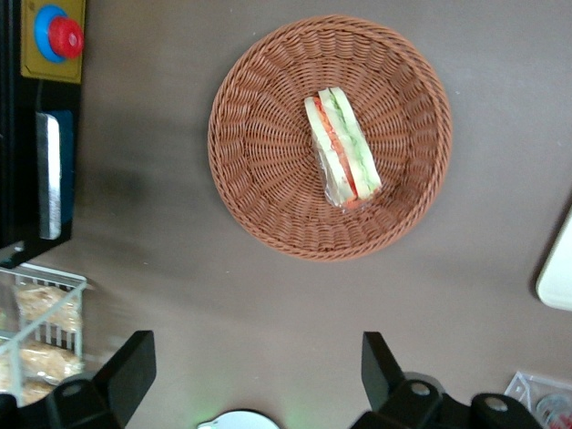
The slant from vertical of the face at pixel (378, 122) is 80°.
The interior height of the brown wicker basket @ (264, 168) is 4.5 cm.
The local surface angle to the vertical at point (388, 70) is 28°.
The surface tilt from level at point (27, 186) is 84°.
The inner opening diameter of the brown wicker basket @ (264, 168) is 27.5 cm.
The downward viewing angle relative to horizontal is 71°.
